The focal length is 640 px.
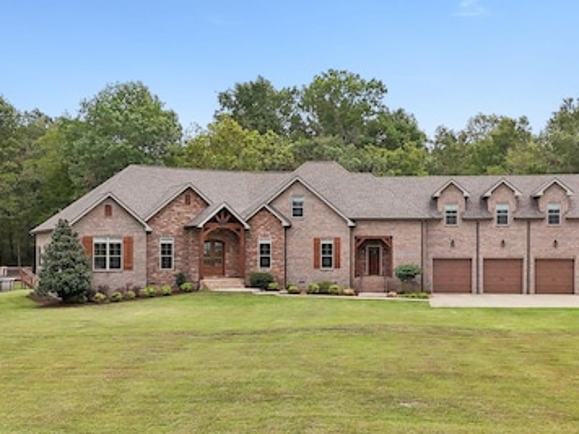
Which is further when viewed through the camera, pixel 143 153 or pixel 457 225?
pixel 143 153

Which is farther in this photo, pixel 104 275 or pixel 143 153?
pixel 143 153

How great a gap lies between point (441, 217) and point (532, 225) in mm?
5048

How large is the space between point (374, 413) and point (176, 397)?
130 inches

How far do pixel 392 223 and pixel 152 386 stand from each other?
24929 millimetres

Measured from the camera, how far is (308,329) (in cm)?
1864

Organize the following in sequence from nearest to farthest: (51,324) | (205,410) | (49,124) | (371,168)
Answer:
(205,410), (51,324), (371,168), (49,124)

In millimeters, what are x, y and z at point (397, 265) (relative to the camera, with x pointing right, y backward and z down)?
(5922, -34293, 2665)

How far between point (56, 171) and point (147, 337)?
43603 millimetres

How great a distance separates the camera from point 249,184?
39.1m

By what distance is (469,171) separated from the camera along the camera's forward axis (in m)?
64.8

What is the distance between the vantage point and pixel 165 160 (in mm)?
55195

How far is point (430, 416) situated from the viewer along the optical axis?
8.66 m

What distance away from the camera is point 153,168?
38100 mm

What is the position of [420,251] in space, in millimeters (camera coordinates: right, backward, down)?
(7201, -34411, 1875)

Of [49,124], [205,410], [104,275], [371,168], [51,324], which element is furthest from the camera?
[49,124]

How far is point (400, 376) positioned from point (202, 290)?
878 inches

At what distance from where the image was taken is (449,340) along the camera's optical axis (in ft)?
53.3

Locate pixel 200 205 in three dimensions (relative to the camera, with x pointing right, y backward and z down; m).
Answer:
(-4.69, -34.72, -0.58)

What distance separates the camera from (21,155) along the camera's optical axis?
62.8 m

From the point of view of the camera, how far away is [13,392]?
35.9ft

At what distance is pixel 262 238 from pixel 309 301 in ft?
24.9

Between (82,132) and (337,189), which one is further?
(82,132)
